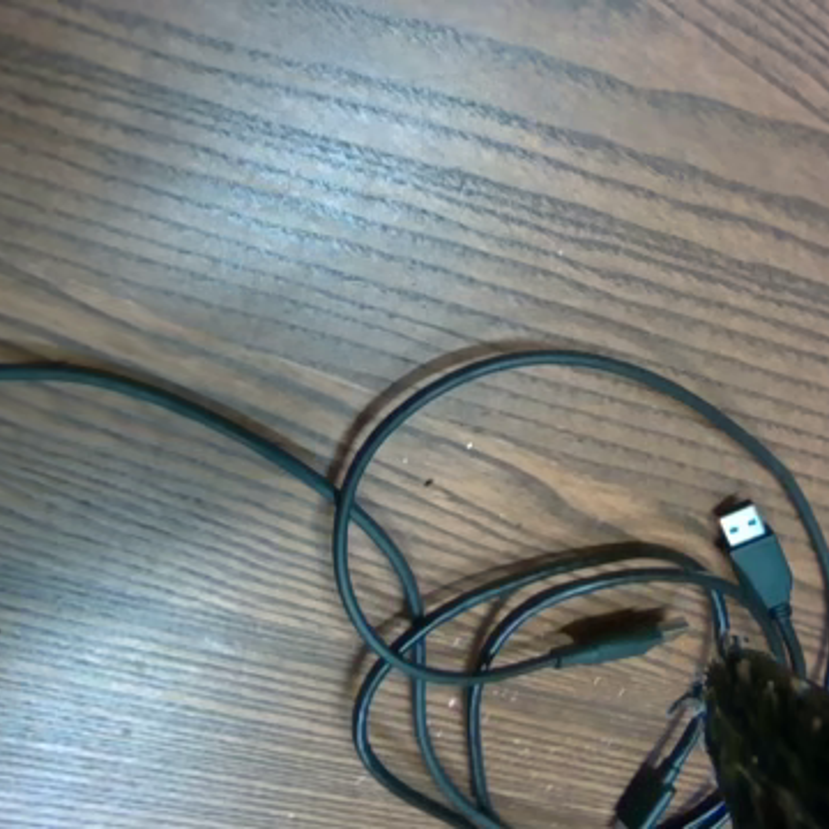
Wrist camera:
The small connector near (x=749, y=540) sits 20.2 centimetres from the gripper's fingertips.
